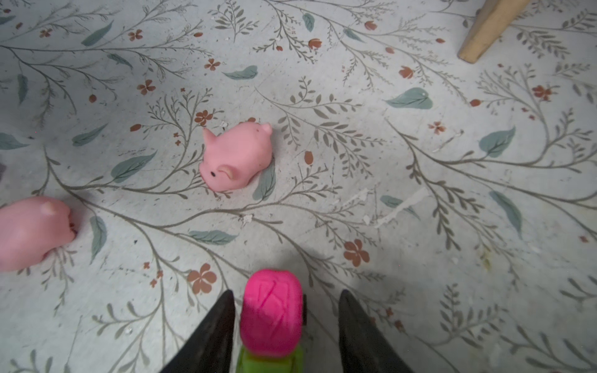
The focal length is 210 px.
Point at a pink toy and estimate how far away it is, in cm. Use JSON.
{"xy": [237, 156], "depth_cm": 11.6}
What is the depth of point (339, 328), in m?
0.11
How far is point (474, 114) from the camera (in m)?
0.15
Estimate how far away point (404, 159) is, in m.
0.14
